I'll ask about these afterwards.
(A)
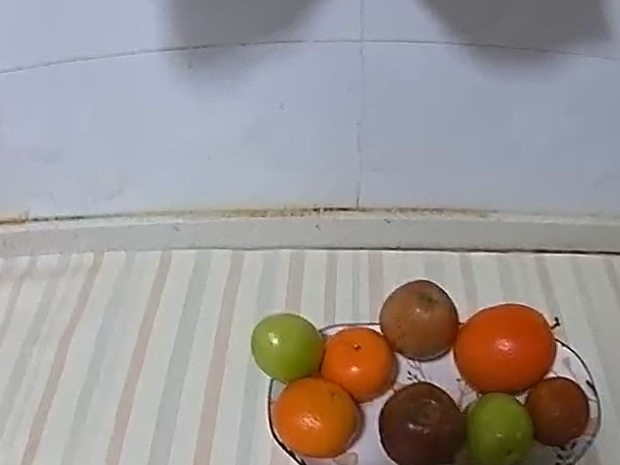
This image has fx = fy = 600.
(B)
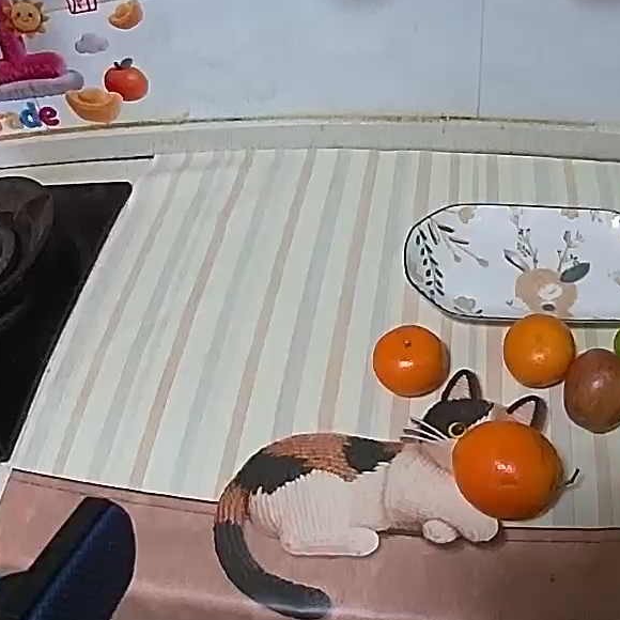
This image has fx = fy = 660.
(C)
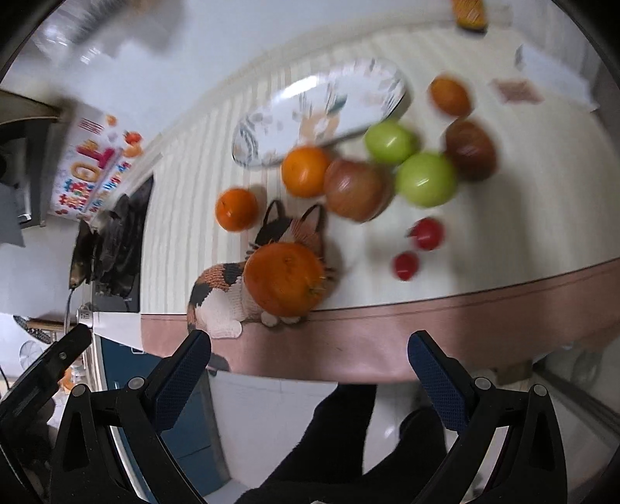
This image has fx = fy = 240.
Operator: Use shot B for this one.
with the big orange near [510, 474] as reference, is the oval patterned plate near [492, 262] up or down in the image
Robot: up
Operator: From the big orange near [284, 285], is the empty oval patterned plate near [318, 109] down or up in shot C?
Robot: up
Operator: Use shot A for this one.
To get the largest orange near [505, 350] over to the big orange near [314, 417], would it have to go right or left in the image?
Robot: left
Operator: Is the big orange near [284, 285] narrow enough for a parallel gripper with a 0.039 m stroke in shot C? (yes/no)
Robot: no
